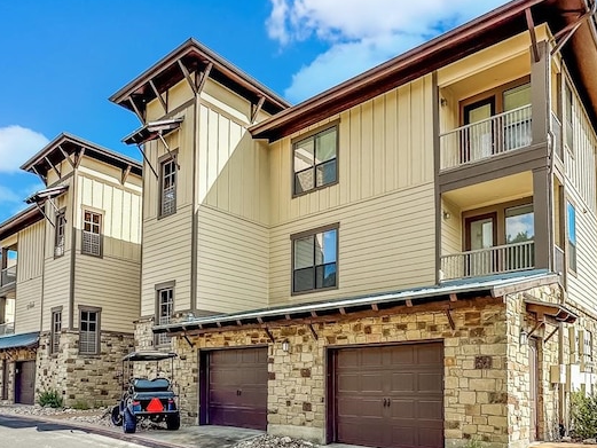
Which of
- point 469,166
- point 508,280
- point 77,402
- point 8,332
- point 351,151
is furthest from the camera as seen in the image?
point 8,332

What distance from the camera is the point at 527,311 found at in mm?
11328

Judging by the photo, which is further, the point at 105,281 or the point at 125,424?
the point at 105,281

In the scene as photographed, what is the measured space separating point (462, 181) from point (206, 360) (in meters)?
8.35

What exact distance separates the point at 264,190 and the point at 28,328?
1419 cm

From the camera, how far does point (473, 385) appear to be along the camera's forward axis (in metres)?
10.6

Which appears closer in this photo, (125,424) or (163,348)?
(125,424)

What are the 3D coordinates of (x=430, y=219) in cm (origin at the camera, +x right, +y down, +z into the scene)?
(317, -11, 1464)

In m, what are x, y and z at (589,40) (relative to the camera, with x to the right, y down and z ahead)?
(6.67, -4.20, 13.78)

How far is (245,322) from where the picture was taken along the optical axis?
14748 millimetres

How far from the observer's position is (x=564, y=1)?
40.9 feet

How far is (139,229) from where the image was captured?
25.5 metres

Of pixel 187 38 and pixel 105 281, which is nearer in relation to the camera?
pixel 187 38

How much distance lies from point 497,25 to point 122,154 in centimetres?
1616

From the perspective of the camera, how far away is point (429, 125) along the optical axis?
49.1 feet

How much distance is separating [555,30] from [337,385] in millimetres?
9140

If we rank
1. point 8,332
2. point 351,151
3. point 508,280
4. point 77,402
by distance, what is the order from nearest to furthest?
point 508,280, point 351,151, point 77,402, point 8,332

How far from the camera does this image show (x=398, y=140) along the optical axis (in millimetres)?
15677

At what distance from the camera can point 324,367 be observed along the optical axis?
13340 mm

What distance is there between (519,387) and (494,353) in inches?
33.8

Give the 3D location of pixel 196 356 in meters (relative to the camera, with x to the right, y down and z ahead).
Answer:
(-2.77, 3.61, 16.70)

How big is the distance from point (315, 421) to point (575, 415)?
18.1 feet

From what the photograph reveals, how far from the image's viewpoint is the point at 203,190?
17701 mm
